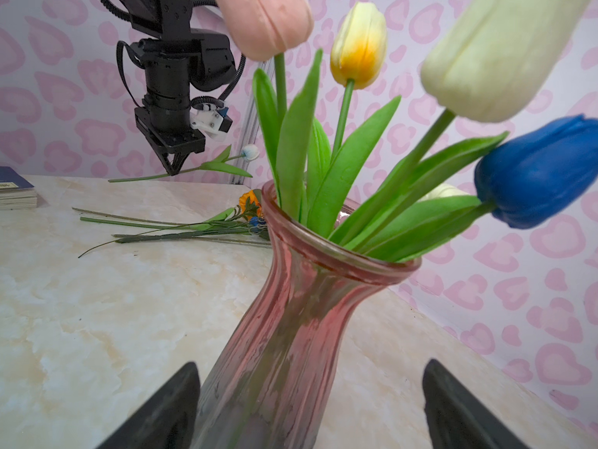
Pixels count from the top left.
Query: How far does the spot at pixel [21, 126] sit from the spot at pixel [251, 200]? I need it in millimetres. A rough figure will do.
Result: 436 mm
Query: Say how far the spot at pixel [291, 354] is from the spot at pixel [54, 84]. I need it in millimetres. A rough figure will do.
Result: 662 mm
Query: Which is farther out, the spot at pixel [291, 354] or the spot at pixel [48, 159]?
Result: the spot at pixel [48, 159]
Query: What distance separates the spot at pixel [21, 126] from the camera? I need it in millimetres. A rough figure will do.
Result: 506 mm
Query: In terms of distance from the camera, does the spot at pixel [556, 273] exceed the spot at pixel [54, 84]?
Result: no
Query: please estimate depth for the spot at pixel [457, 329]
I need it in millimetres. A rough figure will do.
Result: 535 mm
